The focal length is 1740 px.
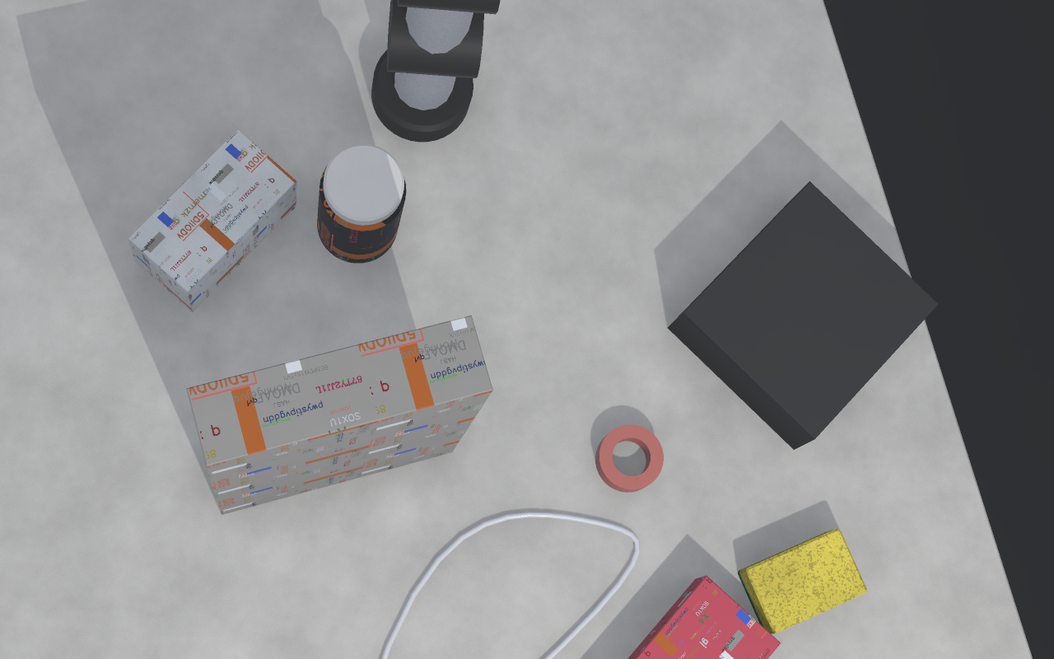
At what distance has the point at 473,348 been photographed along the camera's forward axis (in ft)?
3.782

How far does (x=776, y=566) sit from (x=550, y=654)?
197mm

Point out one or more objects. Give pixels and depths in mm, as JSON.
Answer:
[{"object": "sponge", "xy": [802, 581], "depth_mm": 1416}]

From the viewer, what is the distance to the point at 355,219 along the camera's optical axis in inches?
52.36

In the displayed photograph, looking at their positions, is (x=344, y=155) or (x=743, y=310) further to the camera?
(x=743, y=310)

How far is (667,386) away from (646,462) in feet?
0.223

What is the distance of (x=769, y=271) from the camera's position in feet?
4.705

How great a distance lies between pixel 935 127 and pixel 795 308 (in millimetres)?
363

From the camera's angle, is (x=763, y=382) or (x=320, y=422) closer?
(x=320, y=422)

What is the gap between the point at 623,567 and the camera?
1428 millimetres

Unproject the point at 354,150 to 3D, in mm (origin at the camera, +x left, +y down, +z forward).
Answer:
(133, -138, 1340)

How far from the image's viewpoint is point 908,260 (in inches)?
72.02

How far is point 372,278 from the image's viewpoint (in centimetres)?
145.1

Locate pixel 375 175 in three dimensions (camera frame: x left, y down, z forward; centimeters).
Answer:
(11.6, -11.8, 133.8)

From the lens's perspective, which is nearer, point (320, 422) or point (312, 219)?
point (320, 422)

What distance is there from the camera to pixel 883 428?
58.43 inches

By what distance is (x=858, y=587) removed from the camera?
55.96 inches

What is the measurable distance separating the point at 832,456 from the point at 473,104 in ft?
1.405
